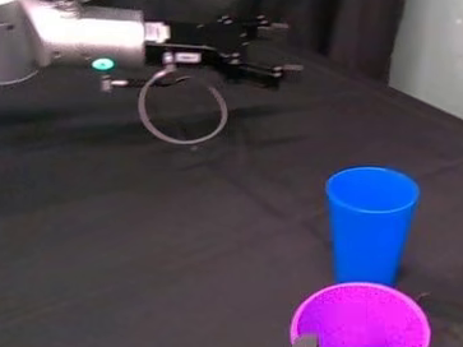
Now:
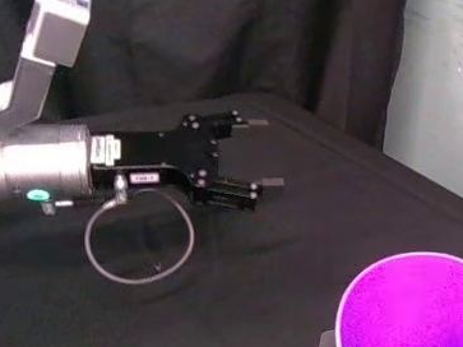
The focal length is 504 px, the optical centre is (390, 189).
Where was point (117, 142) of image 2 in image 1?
[167, 27]
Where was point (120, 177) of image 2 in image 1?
[168, 54]
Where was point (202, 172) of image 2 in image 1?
[235, 54]
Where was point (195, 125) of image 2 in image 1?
[228, 22]
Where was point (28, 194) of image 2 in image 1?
[95, 63]
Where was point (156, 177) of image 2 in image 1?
[197, 58]
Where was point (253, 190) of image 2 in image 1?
[276, 71]
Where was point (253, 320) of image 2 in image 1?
[275, 183]
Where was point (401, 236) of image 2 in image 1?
[401, 138]
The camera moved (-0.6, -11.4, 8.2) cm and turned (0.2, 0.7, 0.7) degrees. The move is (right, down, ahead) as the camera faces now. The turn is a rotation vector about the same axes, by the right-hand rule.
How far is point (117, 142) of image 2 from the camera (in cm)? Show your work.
Match in image 1: (167, 27)
Lens distortion: small
Without the rotation = (167, 27) rotated by (-0.2, -0.7, -0.7) degrees = (158, 31)
Parallax in y = 31 − 142 = -111 px
Pixels from centre = 31 − 189 = -158 px
Depth = (focal length × move down − pixels from centre × move ahead) / parallax = (504 × (-11.4) − (-158) × 8.2) / (-111) = (-5745.6 − (-1295.6)) / (-111) = -4450 / (-111) = 40.1 cm
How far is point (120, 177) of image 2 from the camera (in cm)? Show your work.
Match in image 1: (168, 54)
Lens distortion: small
Without the rotation = (168, 54) rotated by (-0.2, -0.7, -0.7) degrees = (159, 58)
Parallax in y = 58 − 177 = -119 px
Pixels from centre = 58 − 189 = -131 px
Depth = (focal length × move down − pixels from centre × move ahead) / parallax = (504 × (-11.4) − (-131) × 8.2) / (-119) = (-5745.6 − (-1074.2)) / (-119) = -4671.4 / (-119) = 39.3 cm
